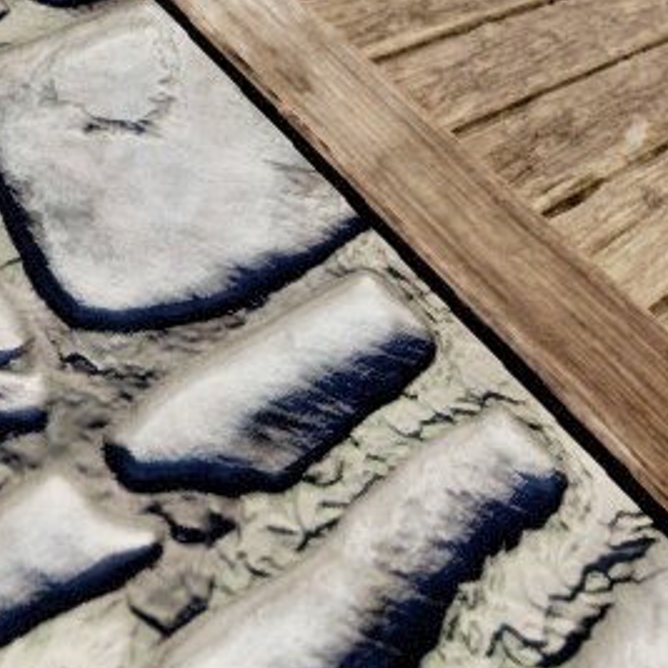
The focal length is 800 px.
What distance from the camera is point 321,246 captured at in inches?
41.1

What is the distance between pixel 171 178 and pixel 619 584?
2.18ft

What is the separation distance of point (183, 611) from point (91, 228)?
43 cm

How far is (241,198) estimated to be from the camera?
3.42 feet

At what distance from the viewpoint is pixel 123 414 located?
0.83 metres

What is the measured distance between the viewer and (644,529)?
3.20 feet

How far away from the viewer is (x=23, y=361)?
0.82 metres

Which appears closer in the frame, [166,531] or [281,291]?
[166,531]

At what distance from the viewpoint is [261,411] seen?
888 mm

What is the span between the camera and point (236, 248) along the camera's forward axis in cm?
100

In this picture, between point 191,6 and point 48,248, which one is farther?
point 191,6

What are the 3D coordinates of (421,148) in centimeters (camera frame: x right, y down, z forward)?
(12, -27, 116)

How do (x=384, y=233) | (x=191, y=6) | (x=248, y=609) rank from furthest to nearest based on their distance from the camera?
(x=191, y=6) → (x=384, y=233) → (x=248, y=609)

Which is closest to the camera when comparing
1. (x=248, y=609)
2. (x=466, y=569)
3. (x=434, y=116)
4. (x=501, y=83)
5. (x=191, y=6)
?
(x=248, y=609)

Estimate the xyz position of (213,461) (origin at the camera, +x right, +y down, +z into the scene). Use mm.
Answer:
(-125, 122, 840)

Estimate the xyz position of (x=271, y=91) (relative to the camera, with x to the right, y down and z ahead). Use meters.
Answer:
(-0.09, -0.36, 1.13)

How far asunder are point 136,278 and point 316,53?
1.70 feet

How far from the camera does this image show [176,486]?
2.67 ft

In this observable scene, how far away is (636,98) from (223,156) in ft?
2.70

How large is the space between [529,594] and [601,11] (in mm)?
1240

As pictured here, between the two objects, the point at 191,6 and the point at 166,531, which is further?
the point at 191,6

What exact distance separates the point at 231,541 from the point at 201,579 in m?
0.04

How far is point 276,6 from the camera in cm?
126
